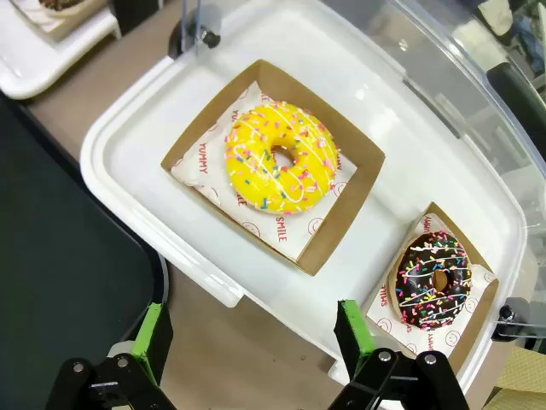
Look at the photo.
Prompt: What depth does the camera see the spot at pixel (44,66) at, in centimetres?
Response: 22.2cm

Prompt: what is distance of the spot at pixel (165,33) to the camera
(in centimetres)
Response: 27.0cm

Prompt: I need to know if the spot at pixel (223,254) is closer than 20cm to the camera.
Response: nope

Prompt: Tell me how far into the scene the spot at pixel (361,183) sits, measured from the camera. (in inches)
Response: 10.4in

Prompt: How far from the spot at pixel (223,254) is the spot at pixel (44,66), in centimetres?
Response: 26.3cm

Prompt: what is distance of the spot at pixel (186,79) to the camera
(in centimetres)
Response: 25.7cm

